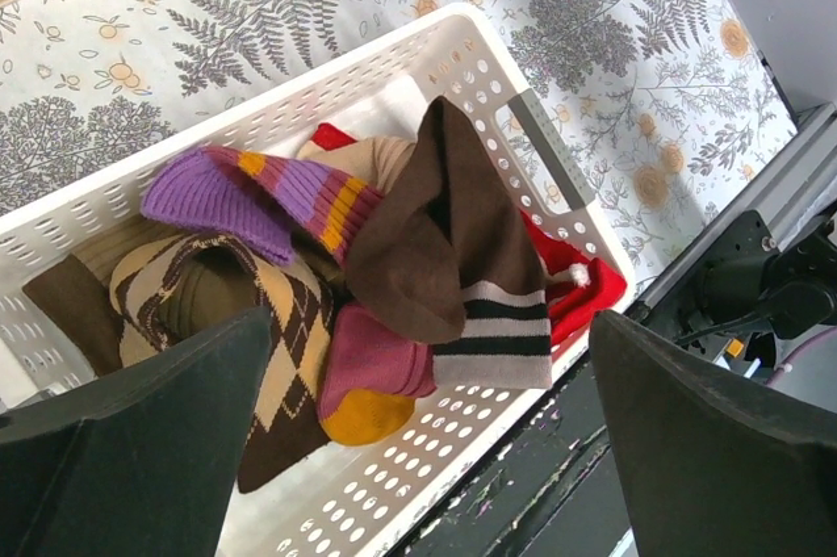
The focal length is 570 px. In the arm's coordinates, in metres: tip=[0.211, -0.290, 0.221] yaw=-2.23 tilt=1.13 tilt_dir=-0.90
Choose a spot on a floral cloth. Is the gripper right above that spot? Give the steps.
Floral cloth: at (209, 12)
Going straight down, the gripper lands at: (302, 338)
Gap right in the picture ≈ -0.055 m
Gap up in the picture ≈ 0.200 m
Picture right, in the arm's axes = (cos(yaw), sin(yaw)) = (cos(-2.23), sin(-2.23)) = (-0.612, -0.790)
Picture up, in the arm's axes = (-sin(yaw), cos(yaw)) = (0.790, -0.612)
Move = gap right × picture right + gap up × picture up = -0.055 × (-0.612, -0.790) + 0.200 × (0.790, -0.612) = (0.192, -0.079) m
New position = tip + move = (0.211, -0.290) + (0.192, -0.079) = (0.403, -0.369) m
Distance to move = √(0.192² + (-0.079)²) = 0.208 m
Lined up (within 0.02 m)? 0.208 ≥ 0.02, so no
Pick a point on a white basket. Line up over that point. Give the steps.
White basket: at (352, 497)
Going straight down, the gripper lands at: (302, 338)
Gap right in the picture ≈ 0.038 m
Gap up in the picture ≈ -0.085 m
Picture right, in the arm's axes = (cos(yaw), sin(yaw)) = (cos(-2.23), sin(-2.23)) = (-0.612, -0.790)
Picture up, in the arm's axes = (-sin(yaw), cos(yaw)) = (0.790, -0.612)
Move = gap right × picture right + gap up × picture up = 0.038 × (-0.612, -0.790) + (-0.085) × (0.790, -0.612) = (-0.090, 0.022) m
New position = tip + move = (0.211, -0.290) + (-0.090, 0.022) = (0.121, -0.268) m
Distance to move = √((-0.090)² + 0.022²) = 0.093 m
Lined up already (within 0.02 m)? 0.093 ≥ 0.02, so no
